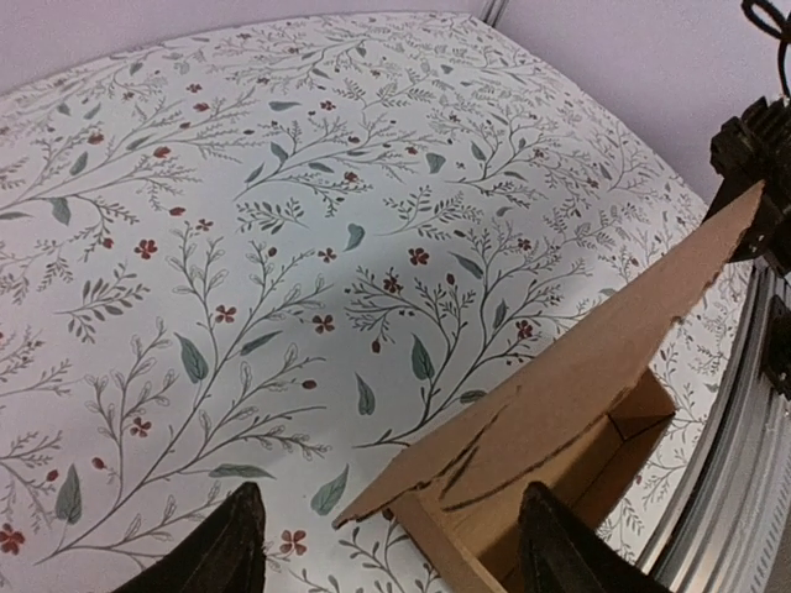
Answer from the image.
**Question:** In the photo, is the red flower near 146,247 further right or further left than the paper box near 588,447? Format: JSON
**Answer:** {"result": "left"}

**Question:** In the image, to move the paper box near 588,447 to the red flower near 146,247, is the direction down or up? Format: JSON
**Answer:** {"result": "up"}

